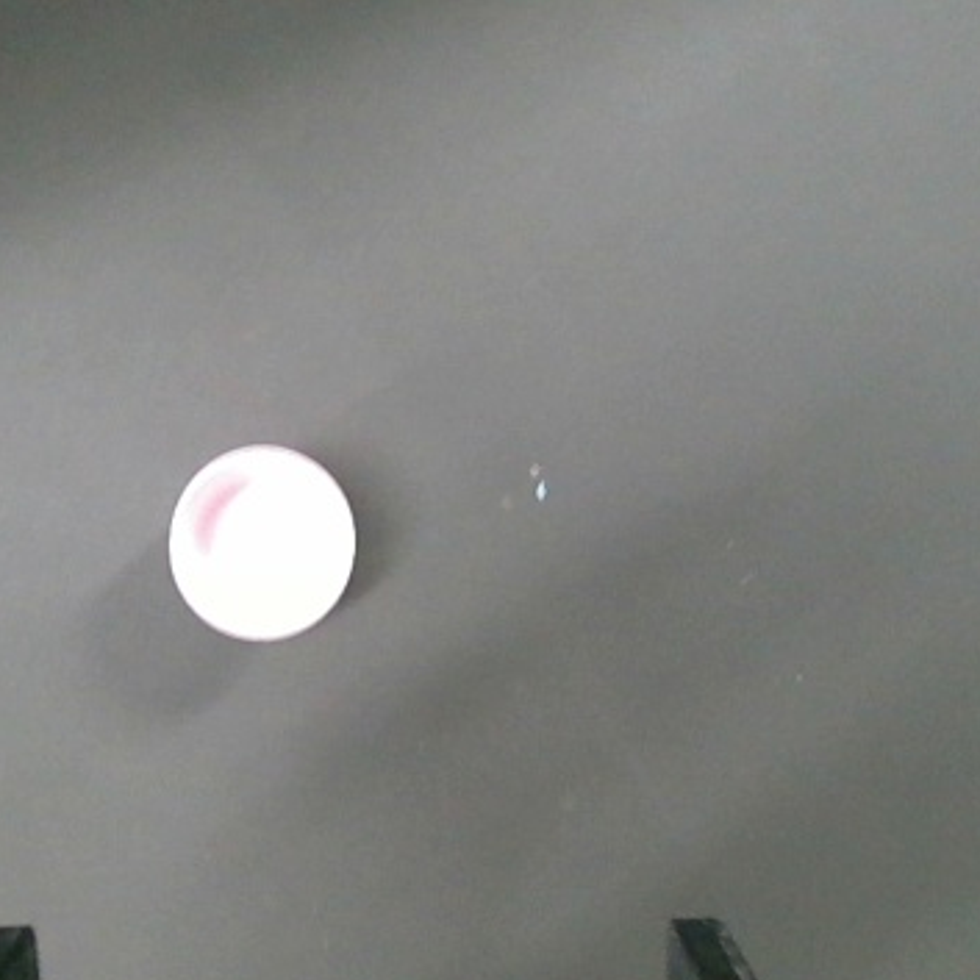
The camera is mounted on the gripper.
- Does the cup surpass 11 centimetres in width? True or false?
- False
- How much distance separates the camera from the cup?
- 47 centimetres
